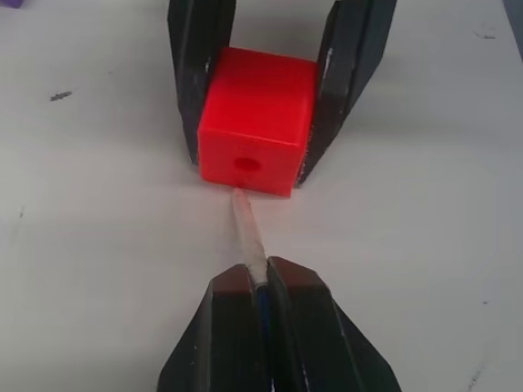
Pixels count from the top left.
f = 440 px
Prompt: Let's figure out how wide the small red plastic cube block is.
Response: 28 millimeters.

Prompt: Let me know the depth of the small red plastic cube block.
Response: 114 millimeters.

